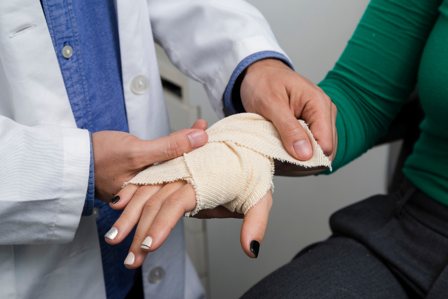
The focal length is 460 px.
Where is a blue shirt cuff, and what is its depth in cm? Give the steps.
Location: (90, 186)
Opposite edges: (88, 215), (91, 134)
Size in the image = sqrt((91 - 88)**2 + (215 - 134)**2) = 81 px
True size ~ 7.4 cm
Distance = focal length * true size / size in the image = 460 * 7.4 / 81 = 42.0 cm
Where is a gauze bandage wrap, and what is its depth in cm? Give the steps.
Location: (232, 163)
Opposite edges: (125, 183), (316, 143)
Size in the image = sqrt((316 - 125)**2 + (183 - 143)**2) = 195 px
True size ~ 17.6 cm
Distance = focal length * true size / size in the image = 460 * 17.6 / 195 = 41.5 cm
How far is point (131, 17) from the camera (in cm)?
49.7
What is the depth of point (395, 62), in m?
0.560
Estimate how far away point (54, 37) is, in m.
0.443
